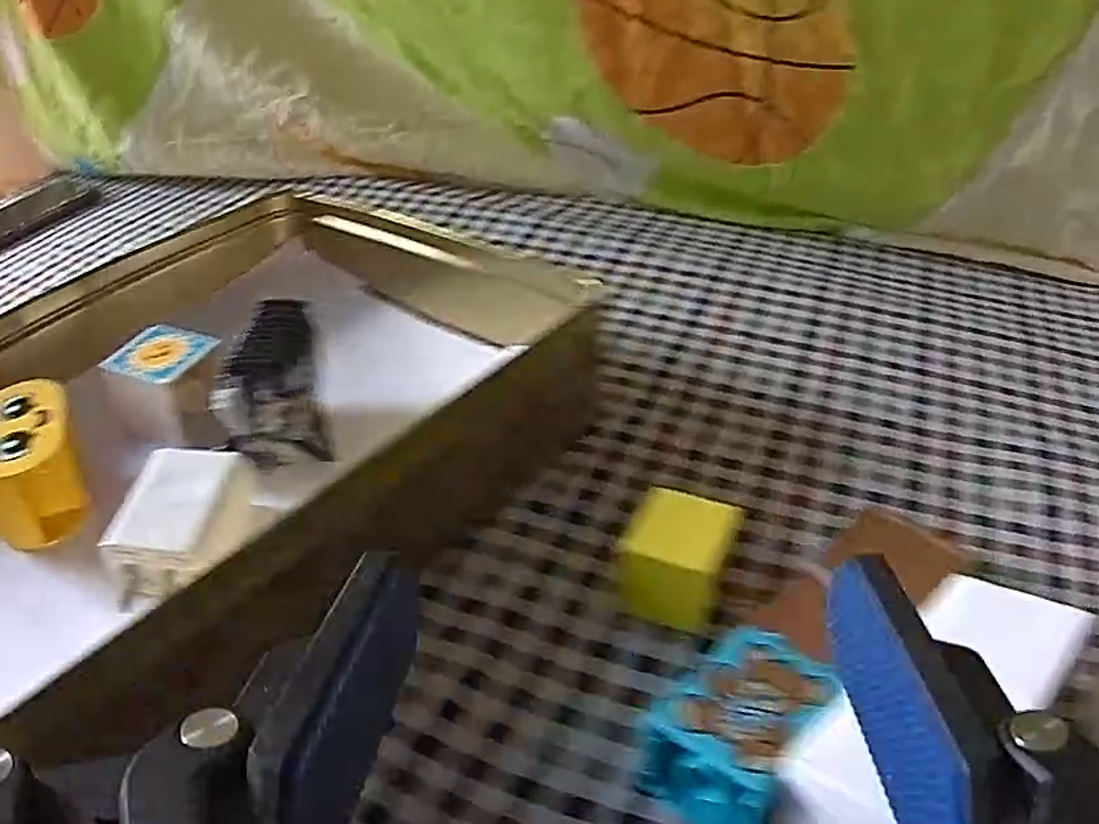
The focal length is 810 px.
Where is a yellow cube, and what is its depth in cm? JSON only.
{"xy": [677, 554], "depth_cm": 21.5}
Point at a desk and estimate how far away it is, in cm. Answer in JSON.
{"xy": [1073, 400], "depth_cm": 33.7}
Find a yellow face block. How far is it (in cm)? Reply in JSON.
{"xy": [20, 462], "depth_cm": 21.0}
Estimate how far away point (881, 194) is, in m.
0.436
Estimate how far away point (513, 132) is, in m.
0.485
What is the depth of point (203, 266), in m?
0.350
